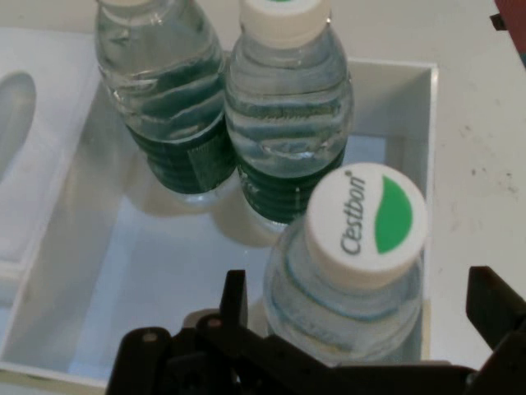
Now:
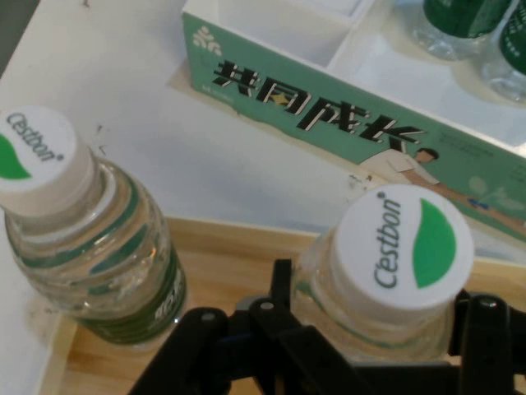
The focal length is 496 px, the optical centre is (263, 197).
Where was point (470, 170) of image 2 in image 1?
out of view
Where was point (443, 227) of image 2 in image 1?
moved
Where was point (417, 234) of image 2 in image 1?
moved
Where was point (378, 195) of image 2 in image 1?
moved
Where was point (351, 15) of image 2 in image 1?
[21, 257]
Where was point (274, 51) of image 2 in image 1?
out of view
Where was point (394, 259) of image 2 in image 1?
moved
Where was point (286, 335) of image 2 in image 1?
on the gripper
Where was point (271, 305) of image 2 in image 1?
on the gripper
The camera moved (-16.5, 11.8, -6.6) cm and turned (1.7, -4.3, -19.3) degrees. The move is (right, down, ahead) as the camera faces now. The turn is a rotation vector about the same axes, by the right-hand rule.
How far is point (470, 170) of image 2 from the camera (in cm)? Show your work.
In image 1: out of view, so can't triangulate
Depth by eye: about 31.3 cm
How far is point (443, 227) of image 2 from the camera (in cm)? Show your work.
In image 1: it moved, so can't triangulate
Depth by eye: about 12.9 cm
